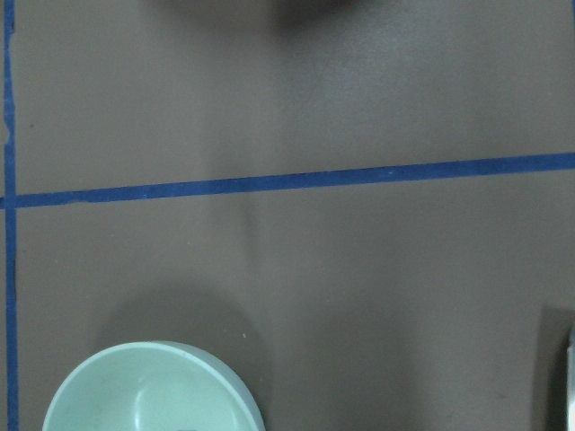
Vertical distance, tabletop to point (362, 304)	0 mm
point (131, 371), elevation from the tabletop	22 mm
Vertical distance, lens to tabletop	270 mm
